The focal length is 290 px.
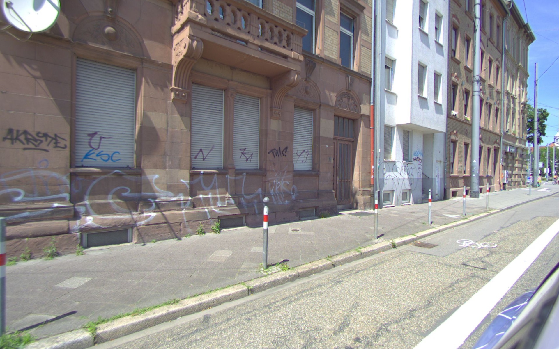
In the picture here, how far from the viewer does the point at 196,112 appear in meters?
6.74

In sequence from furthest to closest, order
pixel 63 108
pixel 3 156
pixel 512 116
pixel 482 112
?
pixel 512 116 → pixel 482 112 → pixel 63 108 → pixel 3 156

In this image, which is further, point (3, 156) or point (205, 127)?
point (205, 127)

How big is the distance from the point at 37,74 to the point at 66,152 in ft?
4.18

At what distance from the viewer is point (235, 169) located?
713 centimetres

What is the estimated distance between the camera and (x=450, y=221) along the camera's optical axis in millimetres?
8853

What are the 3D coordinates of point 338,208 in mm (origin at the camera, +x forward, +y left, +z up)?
(9557, -2062, -1205)

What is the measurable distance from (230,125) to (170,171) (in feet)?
6.10

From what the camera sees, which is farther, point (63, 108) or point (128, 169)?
point (128, 169)

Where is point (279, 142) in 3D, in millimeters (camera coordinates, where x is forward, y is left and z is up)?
(8107, -116, 766)

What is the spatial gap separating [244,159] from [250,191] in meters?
0.81

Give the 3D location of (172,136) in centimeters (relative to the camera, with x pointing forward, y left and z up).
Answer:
(614, 220, 72)

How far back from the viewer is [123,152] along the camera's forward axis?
5.76 m

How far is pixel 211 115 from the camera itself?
7.00 m

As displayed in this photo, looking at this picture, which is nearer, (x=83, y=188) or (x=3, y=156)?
(x=3, y=156)

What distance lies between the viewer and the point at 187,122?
20.8ft

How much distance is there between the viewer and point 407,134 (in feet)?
43.8

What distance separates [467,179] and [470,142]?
2.38m

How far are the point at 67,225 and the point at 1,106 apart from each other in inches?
78.8

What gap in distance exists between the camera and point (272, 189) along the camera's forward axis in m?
7.89

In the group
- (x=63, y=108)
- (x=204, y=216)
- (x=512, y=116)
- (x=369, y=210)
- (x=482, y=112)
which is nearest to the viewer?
(x=63, y=108)

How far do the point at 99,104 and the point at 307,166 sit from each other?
19.2 feet

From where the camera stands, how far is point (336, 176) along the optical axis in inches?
404
